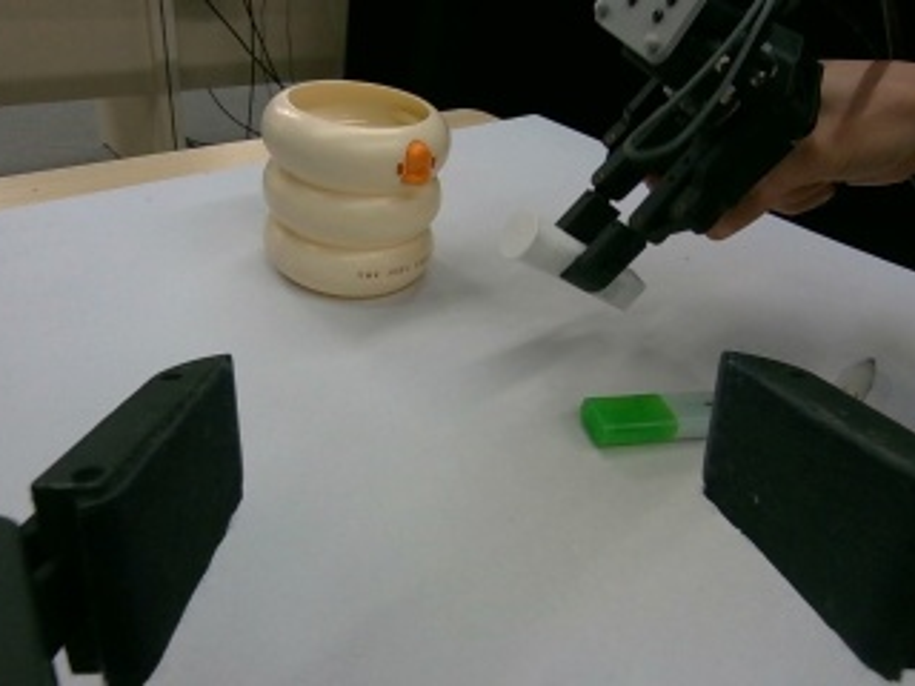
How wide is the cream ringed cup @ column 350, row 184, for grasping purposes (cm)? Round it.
Around 10cm
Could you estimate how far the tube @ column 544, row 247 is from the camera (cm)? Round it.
Around 30cm
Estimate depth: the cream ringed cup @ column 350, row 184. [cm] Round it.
Around 31cm
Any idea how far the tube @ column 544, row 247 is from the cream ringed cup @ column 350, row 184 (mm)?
Around 102mm
